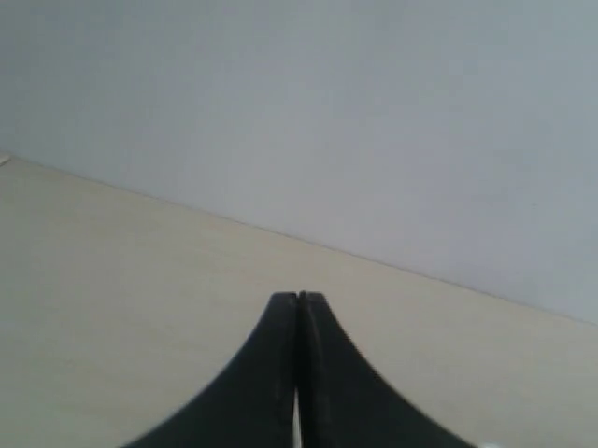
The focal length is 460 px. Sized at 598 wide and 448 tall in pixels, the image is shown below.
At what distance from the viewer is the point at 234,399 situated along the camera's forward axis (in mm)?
70

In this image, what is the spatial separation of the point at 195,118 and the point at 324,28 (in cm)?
20.7

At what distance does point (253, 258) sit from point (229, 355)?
0.191 meters

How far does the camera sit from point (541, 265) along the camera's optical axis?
27.41 inches

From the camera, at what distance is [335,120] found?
1.999 ft

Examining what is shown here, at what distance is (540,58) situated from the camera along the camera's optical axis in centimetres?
54.9

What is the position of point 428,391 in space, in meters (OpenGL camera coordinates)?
(0.138, -0.198, -0.487)

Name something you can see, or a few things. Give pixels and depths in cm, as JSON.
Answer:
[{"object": "plain grey wall", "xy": [374, 112], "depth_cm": 59.9}]

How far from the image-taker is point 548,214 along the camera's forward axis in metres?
0.651

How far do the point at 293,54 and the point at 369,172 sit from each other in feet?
0.626

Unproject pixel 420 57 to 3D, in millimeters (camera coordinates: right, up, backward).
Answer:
(149, 176, -558)

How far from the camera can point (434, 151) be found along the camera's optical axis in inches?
24.39

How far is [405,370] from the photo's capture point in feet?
1.664

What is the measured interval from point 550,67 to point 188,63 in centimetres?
44.2

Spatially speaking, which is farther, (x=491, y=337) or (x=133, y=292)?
(x=491, y=337)

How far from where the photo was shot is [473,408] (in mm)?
485

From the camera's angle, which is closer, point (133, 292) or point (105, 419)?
point (105, 419)
